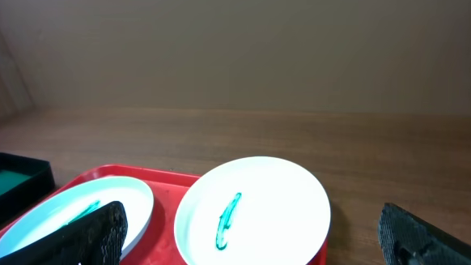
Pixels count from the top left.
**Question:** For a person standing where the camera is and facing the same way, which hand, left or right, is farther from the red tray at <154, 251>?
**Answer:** Right.

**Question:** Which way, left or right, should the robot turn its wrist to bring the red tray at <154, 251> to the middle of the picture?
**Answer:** Left.

